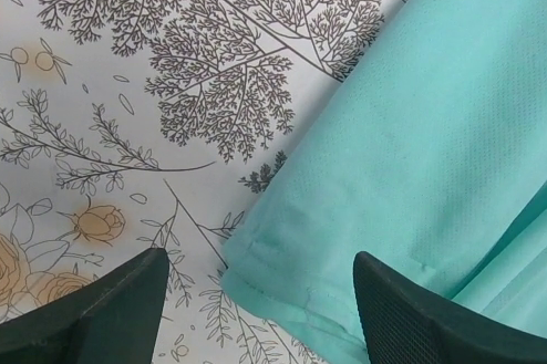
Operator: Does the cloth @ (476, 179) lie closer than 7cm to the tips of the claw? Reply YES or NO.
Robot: NO
